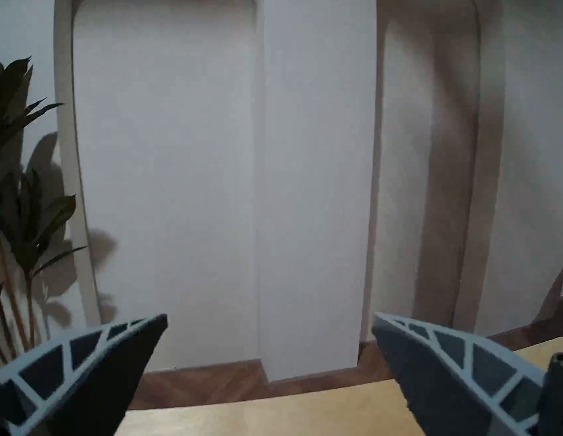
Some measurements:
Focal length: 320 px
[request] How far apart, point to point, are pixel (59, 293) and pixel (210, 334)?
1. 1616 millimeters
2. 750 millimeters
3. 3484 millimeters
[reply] 2
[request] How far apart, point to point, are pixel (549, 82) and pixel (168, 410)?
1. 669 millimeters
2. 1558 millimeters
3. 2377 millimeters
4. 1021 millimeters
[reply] 3
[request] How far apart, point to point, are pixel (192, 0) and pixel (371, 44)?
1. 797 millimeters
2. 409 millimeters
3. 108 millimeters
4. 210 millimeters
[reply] 1
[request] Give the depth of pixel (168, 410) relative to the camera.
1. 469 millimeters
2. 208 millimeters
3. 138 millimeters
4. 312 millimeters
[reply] 1
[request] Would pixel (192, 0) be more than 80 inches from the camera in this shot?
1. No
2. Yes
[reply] 1
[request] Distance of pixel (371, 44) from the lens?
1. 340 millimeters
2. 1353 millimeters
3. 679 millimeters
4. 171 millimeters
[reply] 2
